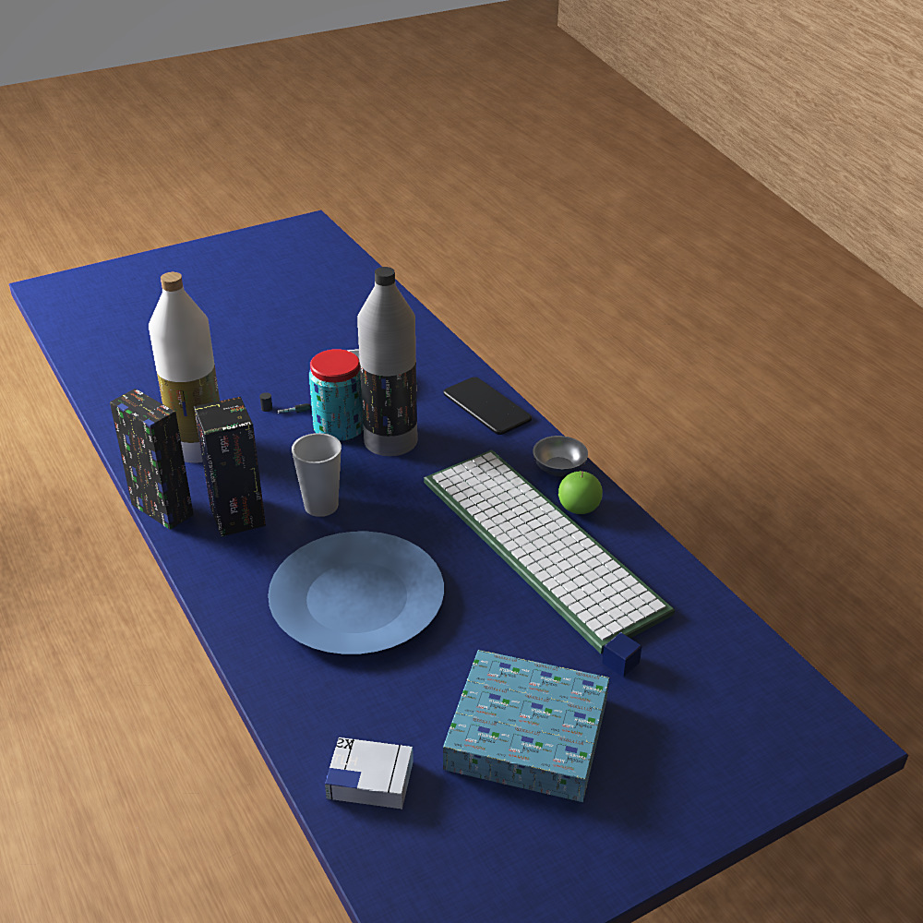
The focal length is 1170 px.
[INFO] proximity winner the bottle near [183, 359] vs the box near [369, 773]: The box
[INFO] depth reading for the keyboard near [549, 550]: 169 cm
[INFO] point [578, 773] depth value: 135 cm
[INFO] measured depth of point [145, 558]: 288 cm
